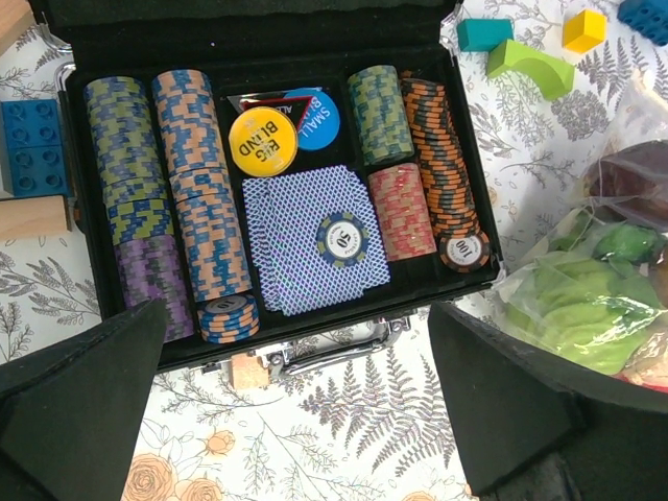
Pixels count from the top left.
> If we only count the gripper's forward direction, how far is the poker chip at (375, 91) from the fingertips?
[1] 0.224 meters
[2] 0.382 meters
[1] 0.224 meters
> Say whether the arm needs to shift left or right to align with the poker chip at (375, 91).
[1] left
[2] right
[2] right
